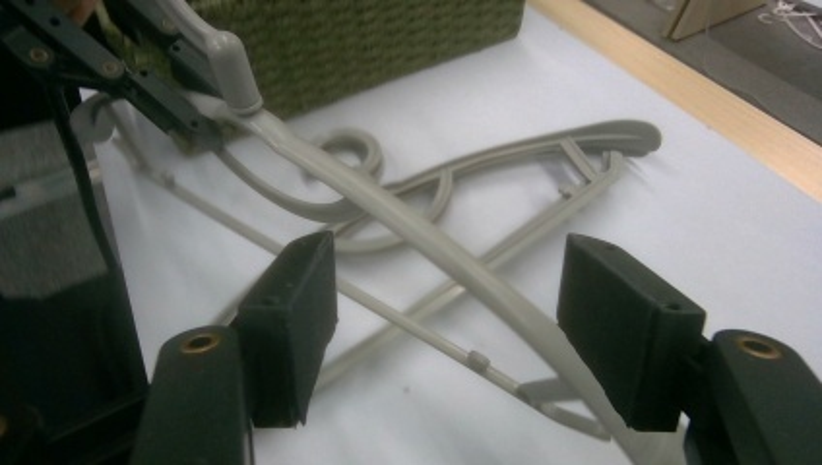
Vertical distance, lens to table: 27.1 cm.
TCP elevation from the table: 17.5 cm.
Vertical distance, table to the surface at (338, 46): 5.6 cm.
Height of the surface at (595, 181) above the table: 2.7 cm.
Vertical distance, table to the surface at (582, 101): 0.0 cm.
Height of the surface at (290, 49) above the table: 6.7 cm.
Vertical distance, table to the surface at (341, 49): 5.2 cm.
